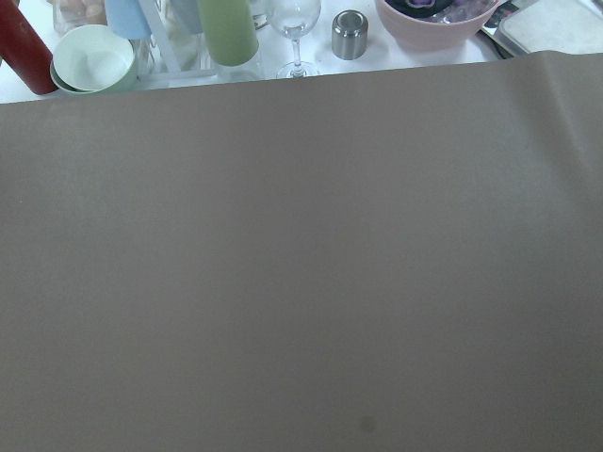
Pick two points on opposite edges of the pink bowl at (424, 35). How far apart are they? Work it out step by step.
True size ≈ 13.9 cm
Edge pixels: (383, 24), (482, 24)
Apparent size = 482 - 383 = 99 px
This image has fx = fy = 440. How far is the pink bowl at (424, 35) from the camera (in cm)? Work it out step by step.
Distance from the camera = focal length × true size / apparent size = 440 × 13.9 / 99 = 61.8 cm
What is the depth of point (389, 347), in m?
0.439
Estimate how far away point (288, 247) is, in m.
0.488
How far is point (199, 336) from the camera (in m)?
0.455
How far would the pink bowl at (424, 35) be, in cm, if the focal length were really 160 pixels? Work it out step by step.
Distance from the camera = focal length × true size / apparent size = 160 × 13.9 / 99 = 22.5 cm
